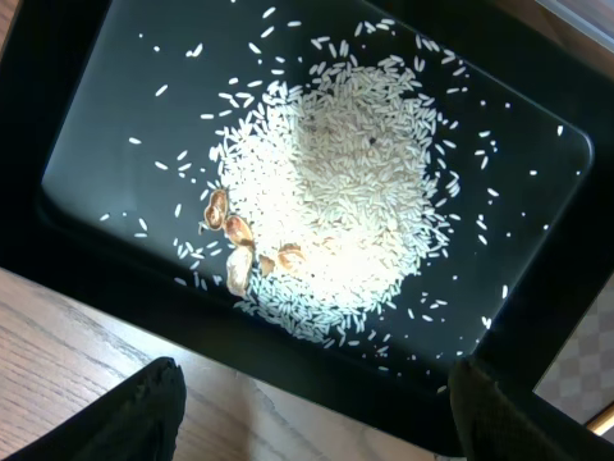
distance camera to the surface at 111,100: 19.9 centimetres.
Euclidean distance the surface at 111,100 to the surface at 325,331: 15.9 centimetres.
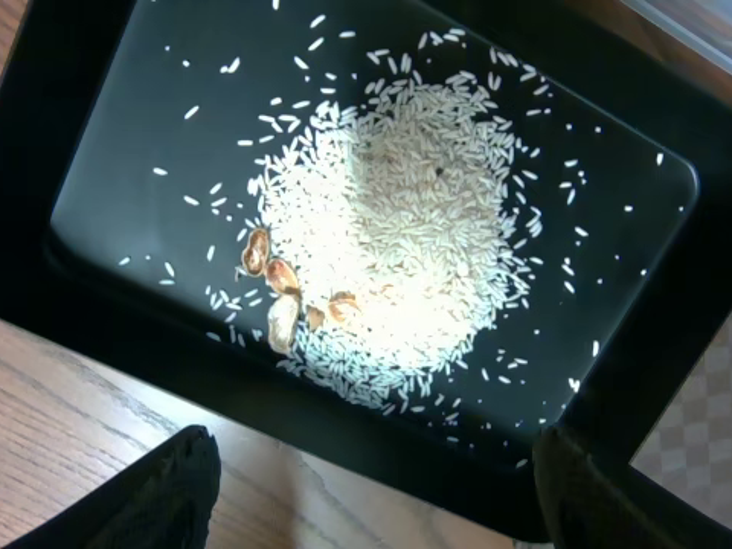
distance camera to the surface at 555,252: 22.0 centimetres.
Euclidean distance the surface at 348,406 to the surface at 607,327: 12.7 centimetres.
